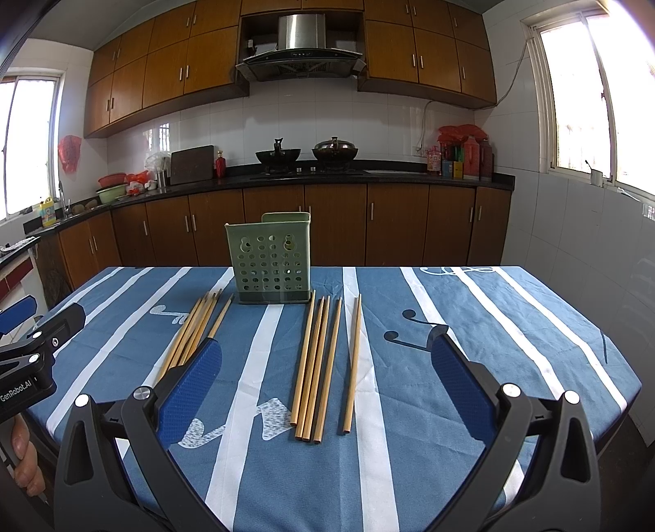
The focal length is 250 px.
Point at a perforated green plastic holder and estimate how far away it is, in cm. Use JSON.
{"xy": [269, 253], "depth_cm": 38.8}
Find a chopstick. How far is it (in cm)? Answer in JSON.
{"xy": [310, 314], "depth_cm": 38.4}
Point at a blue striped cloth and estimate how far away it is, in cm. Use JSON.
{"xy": [408, 453], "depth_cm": 17.7}
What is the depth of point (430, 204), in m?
1.522
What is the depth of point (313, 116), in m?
1.769
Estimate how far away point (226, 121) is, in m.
1.731
